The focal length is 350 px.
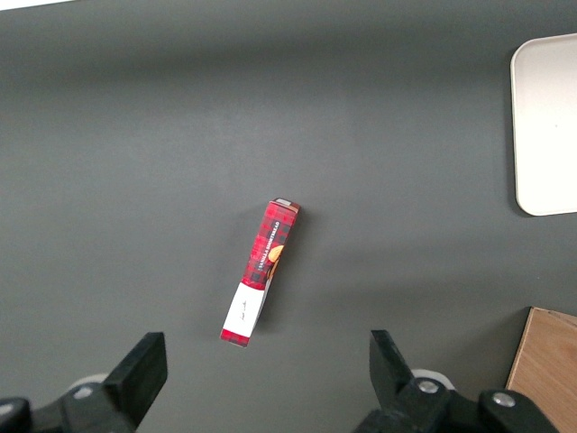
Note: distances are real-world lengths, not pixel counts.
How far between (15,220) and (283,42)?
523 millimetres

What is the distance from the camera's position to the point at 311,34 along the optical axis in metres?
0.526

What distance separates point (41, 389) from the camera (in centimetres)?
61.5

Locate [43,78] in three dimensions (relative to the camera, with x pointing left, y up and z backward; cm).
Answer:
(39.0, 22.6, -54.9)

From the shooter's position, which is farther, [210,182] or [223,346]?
[223,346]

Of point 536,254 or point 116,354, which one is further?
point 116,354

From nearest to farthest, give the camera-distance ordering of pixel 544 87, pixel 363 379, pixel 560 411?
pixel 560 411, pixel 544 87, pixel 363 379

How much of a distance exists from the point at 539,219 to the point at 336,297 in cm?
34.2

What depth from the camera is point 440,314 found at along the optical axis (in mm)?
569

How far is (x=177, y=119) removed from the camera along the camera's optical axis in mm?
550

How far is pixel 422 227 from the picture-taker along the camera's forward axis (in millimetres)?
552

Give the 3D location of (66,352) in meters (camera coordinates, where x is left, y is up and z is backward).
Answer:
(0.388, -0.226, -0.600)

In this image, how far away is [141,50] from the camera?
54.0 centimetres

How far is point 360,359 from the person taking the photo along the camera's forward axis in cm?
59.9

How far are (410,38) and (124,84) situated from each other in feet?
1.461

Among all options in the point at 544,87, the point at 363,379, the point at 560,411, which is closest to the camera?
the point at 560,411

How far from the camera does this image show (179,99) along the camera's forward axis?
0.547m

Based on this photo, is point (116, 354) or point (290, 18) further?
point (116, 354)

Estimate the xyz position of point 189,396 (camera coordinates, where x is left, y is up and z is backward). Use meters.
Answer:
(0.175, -0.303, -0.602)

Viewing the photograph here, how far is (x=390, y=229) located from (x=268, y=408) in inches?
14.54

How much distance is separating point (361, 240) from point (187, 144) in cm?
31.7

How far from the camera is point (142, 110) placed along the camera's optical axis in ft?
1.806

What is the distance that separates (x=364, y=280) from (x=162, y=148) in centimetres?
38.7
